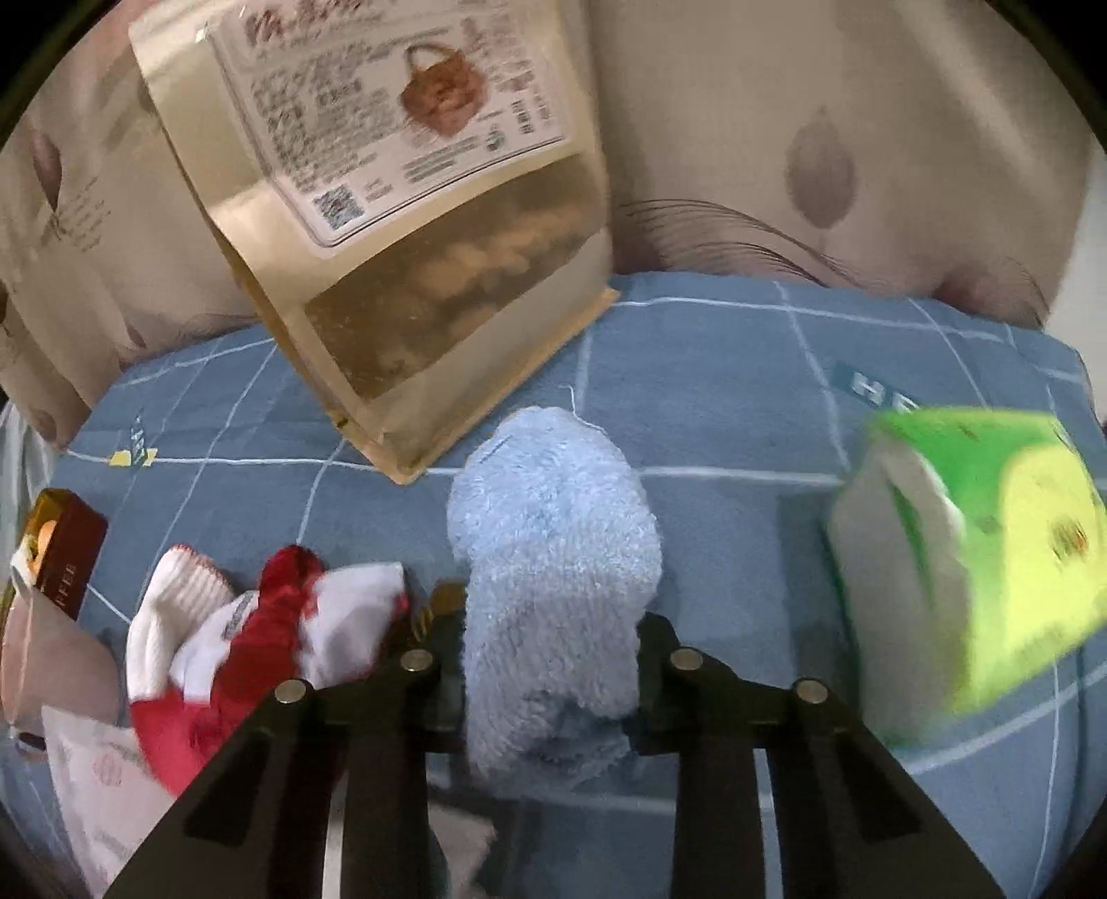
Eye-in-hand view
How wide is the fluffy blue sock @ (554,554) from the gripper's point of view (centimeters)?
4.4 centimeters
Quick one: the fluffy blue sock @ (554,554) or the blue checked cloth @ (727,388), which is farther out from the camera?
the blue checked cloth
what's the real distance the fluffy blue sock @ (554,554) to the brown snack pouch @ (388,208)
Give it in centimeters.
12.8 centimeters
